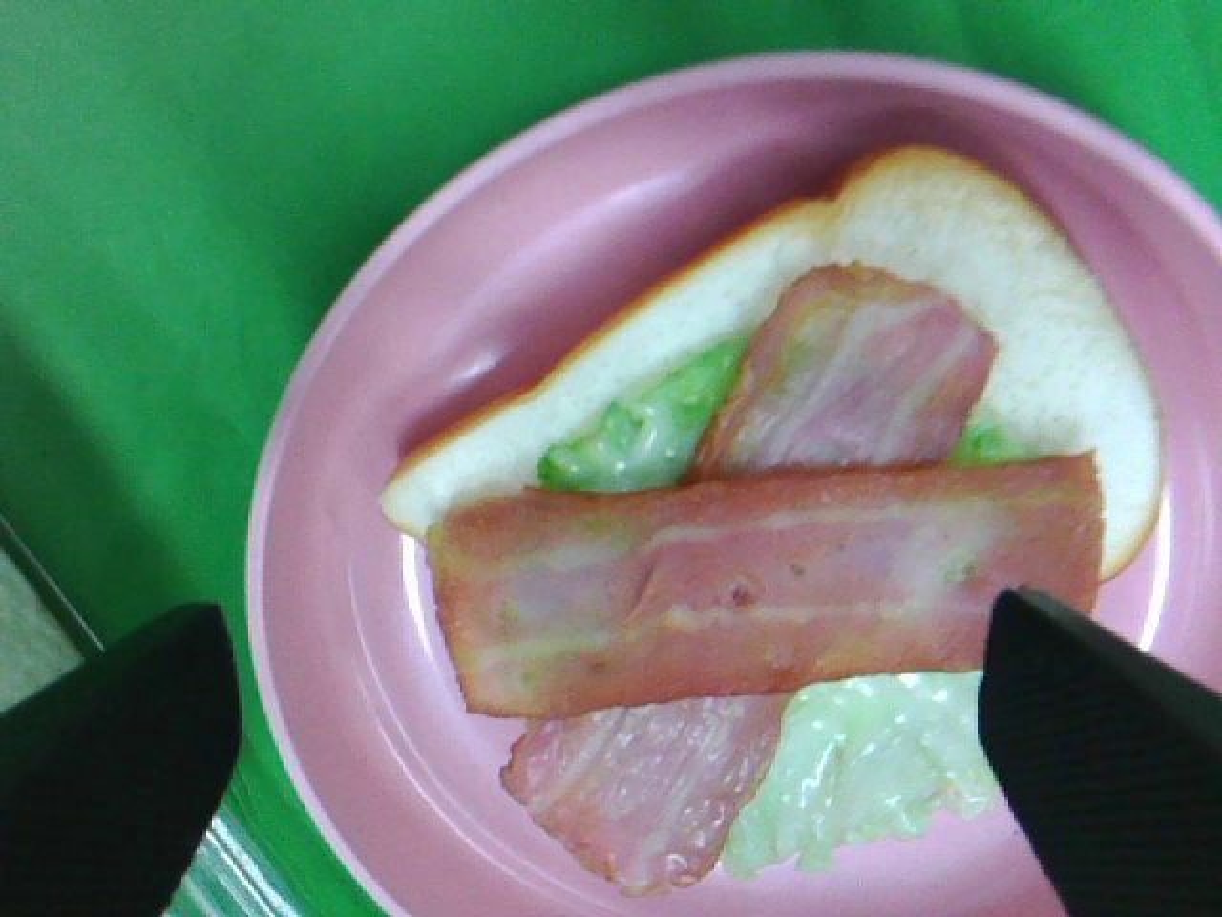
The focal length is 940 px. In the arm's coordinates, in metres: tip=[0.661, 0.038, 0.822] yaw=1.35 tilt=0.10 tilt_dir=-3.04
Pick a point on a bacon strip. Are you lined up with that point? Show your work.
Bacon strip: at (766, 583)
Spot straight below the gripper: (611, 501)
Offset right in the image ≈ 0.030 m
Offset up in the image ≈ -0.015 m
Image right, in the arm's axes = (cos(yaw), sin(yaw)) = (cos(1.35), sin(1.35)) = (0.219, 0.976)
Image up, in the arm's axes = (-sin(yaw), cos(yaw)) = (-0.976, 0.219)
Move = offset right × image right + offset up × image up = 0.030 × (0.219, 0.976) + (-0.015) × (-0.976, 0.219) = (0.021, 0.026) m
Target = tip + move = (0.661, 0.038) + (0.021, 0.026) = (0.682, 0.064) m
Distance to move = √(0.021² + 0.026²) = 0.033 m
Lined up (within 0.02 m)? 0.033 ≥ 0.02, so no
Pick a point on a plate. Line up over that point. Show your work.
Plate: at (596, 201)
Spot straight below the gripper: (611, 501)
Offset right in the image ≈ -0.004 m
Offset up in the image ≈ 0.054 m
Image right, in the arm's axes = (cos(yaw), sin(yaw)) = (cos(1.35), sin(1.35)) = (0.219, 0.976)
Image up, in the arm's axes = (-sin(yaw), cos(yaw)) = (-0.976, 0.219)
Move = offset right × image right + offset up × image up = -0.004 × (0.219, 0.976) + 0.054 × (-0.976, 0.219) = (-0.054, 0.008) m
Target = tip + move = (0.661, 0.038) + (-0.054, 0.008) = (0.607, 0.046) m
Distance to move = √((-0.054)² + 0.008²) = 0.055 m
Lined up before moving (within 0.02 m)? 0.055 ≥ 0.02, so no
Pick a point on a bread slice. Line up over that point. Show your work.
Bread slice: at (927, 214)
Spot straight below the gripper: (611, 501)
Offset right in the image ≈ 0.055 m
Offset up in the image ≈ 0.053 m
Image right, in the arm's axes = (cos(yaw), sin(yaw)) = (cos(1.35), sin(1.35)) = (0.219, 0.976)
Image up, in the arm's axes = (-sin(yaw), cos(yaw)) = (-0.976, 0.219)
Move = offset right × image right + offset up × image up = 0.055 × (0.219, 0.976) + 0.053 × (-0.976, 0.219) = (-0.040, 0.065) m
Target = tip + move = (0.661, 0.038) + (-0.040, 0.065) = (0.621, 0.103) m
Distance to move = √((-0.040)² + 0.065²) = 0.076 m
Lined up before moving (within 0.02 m)? 0.076 ≥ 0.02, so no
